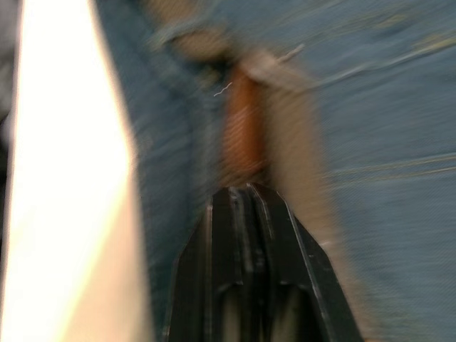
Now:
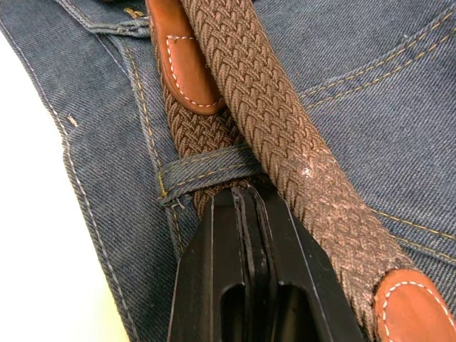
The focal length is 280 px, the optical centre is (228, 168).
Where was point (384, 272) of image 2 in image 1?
out of view
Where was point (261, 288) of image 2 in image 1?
on the gripper
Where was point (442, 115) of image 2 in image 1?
out of view
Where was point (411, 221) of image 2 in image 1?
out of view
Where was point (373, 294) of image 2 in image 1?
out of view
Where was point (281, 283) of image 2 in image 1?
on the gripper
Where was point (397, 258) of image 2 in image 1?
out of view
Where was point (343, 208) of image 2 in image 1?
out of view
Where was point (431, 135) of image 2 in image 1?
out of view
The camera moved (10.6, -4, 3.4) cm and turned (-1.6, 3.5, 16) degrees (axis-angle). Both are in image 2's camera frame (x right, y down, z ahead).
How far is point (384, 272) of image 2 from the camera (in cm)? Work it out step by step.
Match in image 1: out of view, so can't triangulate
Estimated depth ~ 7.7 cm
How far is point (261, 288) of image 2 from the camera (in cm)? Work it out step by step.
Match in image 1: it moves with the camera, so can't triangulate
Estimated depth ~ 6.1 cm
